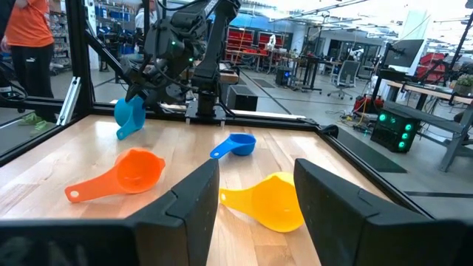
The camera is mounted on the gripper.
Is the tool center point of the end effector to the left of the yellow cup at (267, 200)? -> yes
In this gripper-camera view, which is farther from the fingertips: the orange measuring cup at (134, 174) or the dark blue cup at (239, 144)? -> dark blue cup
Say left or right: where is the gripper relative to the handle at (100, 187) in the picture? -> right
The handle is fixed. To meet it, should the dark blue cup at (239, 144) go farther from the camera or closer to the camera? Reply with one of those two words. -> closer
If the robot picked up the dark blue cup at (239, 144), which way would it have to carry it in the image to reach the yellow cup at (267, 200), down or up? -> down
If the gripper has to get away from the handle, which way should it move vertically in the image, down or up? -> up
